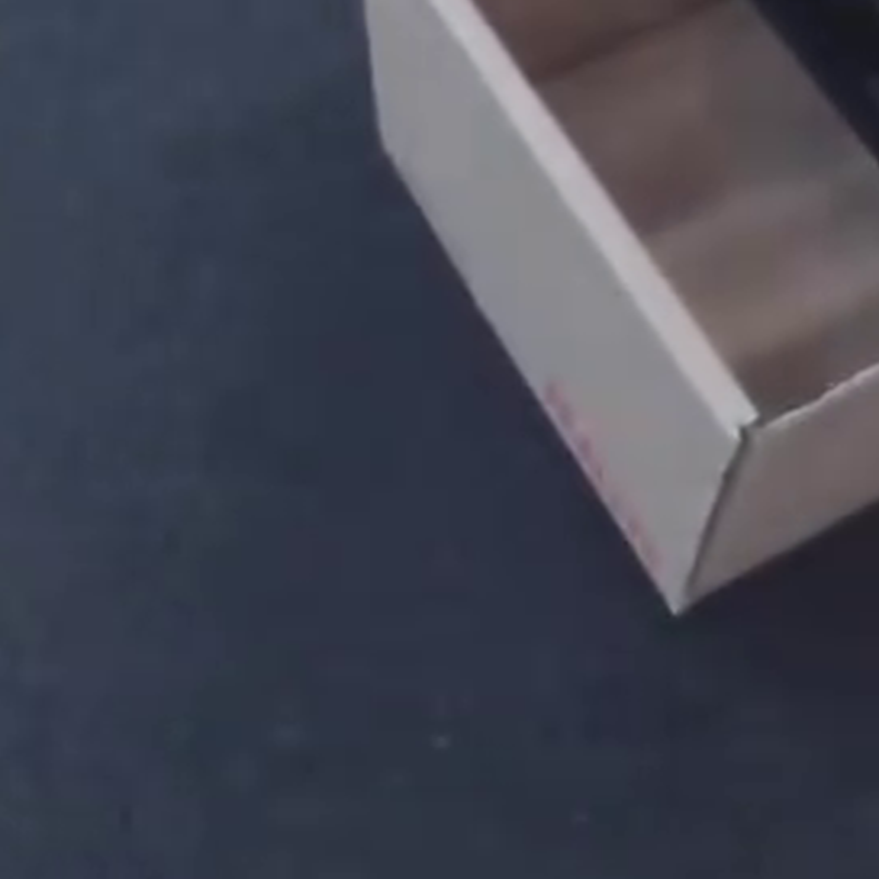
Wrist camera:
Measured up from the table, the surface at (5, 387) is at 0.0 inches.
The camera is 13.3 inches above the table.
